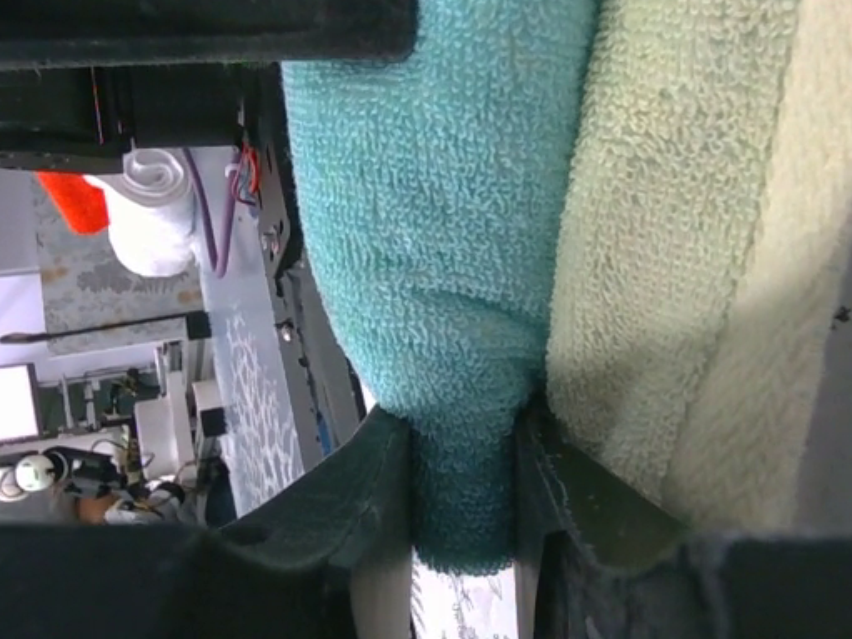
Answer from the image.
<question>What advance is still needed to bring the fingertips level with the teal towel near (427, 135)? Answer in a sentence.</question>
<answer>The teal towel near (427, 135) lies ahead of the gripper tips, along the gripper axis, by 0.6 centimeters.</answer>
